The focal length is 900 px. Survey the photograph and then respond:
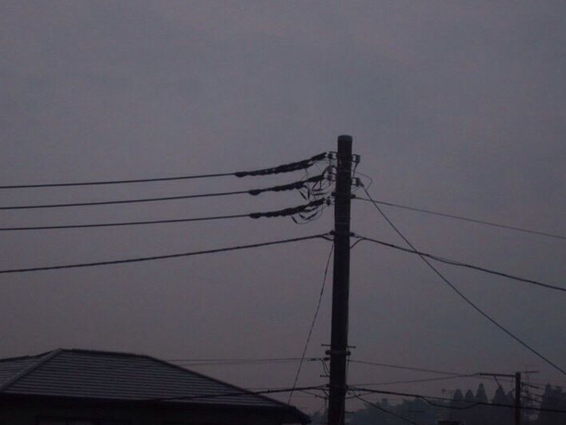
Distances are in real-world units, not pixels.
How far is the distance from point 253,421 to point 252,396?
45.4 inches

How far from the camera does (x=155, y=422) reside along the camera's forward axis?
27921 millimetres

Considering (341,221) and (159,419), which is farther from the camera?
(159,419)

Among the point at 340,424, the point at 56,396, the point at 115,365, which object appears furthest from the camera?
the point at 115,365

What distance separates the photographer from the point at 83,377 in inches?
1118

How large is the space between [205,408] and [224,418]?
81 centimetres

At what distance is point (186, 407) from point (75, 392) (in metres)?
3.62

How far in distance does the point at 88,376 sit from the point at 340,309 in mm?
15162

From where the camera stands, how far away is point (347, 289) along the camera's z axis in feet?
52.0

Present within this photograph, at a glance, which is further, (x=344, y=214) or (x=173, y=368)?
(x=173, y=368)

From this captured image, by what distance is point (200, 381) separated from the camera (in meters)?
31.2

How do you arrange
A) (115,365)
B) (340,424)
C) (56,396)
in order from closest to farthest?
(340,424), (56,396), (115,365)

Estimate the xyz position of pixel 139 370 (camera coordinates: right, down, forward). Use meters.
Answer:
(-4.89, 5.37, 30.65)

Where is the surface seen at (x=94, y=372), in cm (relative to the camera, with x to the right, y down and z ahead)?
(-613, 518, 2926)

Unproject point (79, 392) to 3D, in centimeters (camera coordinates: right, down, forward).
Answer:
(-607, 536, 2692)

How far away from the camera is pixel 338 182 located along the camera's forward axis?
1645 centimetres

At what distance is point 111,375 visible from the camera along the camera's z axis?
29385 millimetres

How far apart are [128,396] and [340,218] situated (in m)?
13.9

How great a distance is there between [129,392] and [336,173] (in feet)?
47.1

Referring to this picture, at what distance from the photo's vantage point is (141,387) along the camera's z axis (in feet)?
94.6

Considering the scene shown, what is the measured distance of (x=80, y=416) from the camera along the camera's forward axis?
2657 cm

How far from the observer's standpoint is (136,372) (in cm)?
3031

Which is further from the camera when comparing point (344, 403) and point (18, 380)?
point (18, 380)
